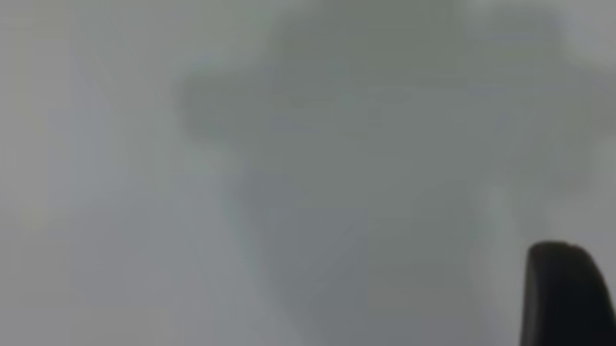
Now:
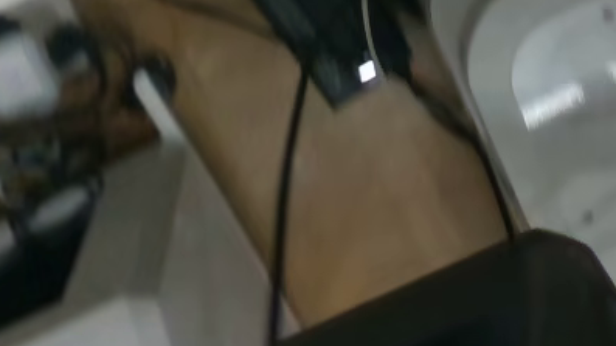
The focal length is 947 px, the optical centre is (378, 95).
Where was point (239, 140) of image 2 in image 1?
out of view
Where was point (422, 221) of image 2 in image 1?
out of view
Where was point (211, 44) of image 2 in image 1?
out of view
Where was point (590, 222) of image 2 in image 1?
out of view
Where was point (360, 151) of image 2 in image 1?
out of view
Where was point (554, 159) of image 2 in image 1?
out of view
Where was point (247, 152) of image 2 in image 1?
out of view
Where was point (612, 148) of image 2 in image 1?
out of view
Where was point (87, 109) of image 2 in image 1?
out of view
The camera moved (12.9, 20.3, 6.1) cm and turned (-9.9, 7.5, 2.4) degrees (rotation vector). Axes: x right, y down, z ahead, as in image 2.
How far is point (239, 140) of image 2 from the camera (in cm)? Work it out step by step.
Match in image 1: out of view, so can't triangulate
Depth by eye ≈ 58.3 cm
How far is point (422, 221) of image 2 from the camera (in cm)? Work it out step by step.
Match in image 1: out of view, so can't triangulate
Depth by eye ≈ 62.8 cm
